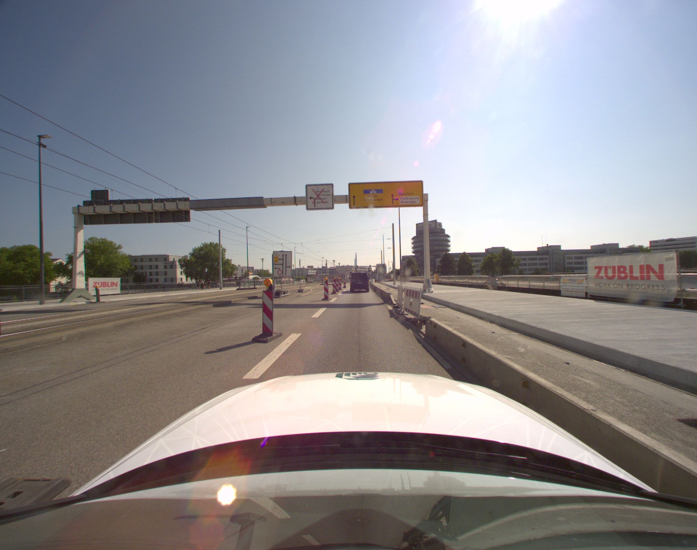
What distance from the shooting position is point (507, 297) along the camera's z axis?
44.5ft

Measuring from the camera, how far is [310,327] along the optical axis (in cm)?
763

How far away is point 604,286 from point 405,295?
888cm

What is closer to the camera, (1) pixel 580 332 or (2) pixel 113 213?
(1) pixel 580 332

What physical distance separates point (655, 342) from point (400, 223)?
102 ft

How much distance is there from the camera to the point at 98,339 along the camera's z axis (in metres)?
6.26

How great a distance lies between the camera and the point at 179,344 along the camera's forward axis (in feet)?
19.6

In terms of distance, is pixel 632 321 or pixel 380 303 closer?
pixel 632 321

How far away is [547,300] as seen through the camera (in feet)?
37.4

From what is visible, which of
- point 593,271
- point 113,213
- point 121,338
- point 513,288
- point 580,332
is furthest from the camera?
point 113,213

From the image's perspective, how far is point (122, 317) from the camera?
9.21 meters

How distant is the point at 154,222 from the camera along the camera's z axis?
71.8 feet

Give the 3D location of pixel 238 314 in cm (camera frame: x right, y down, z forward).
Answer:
(-459, 163, 1046)

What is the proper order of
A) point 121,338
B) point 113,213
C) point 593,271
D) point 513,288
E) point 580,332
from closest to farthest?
point 580,332 → point 121,338 → point 593,271 → point 513,288 → point 113,213

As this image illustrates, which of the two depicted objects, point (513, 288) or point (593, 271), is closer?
point (593, 271)

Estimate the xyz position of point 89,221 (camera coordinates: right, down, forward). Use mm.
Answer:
(-22331, -4347, 22063)

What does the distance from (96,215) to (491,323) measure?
30315 millimetres

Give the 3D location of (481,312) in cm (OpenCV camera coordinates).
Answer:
(472, 143, 960)

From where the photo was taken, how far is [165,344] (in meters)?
5.90

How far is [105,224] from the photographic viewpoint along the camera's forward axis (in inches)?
865

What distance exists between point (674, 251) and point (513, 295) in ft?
20.2

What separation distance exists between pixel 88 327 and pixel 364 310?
8781mm

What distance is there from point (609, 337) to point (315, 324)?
7065mm
